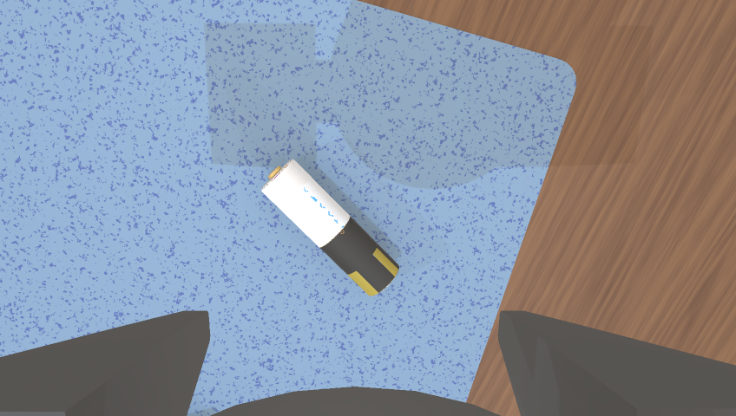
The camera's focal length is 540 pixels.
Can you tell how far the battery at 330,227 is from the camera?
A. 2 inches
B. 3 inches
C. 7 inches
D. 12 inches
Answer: C
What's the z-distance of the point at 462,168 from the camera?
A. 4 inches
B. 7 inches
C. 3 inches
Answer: B
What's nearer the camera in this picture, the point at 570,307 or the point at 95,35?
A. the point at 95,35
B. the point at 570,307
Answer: A
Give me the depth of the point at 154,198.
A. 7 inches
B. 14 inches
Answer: A
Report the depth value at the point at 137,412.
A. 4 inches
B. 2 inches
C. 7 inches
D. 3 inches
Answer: D
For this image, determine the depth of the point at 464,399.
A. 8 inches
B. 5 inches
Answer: A
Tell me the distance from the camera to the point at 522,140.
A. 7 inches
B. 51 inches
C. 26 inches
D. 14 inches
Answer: A
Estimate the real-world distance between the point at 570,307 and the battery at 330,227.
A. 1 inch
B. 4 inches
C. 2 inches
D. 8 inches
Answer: B
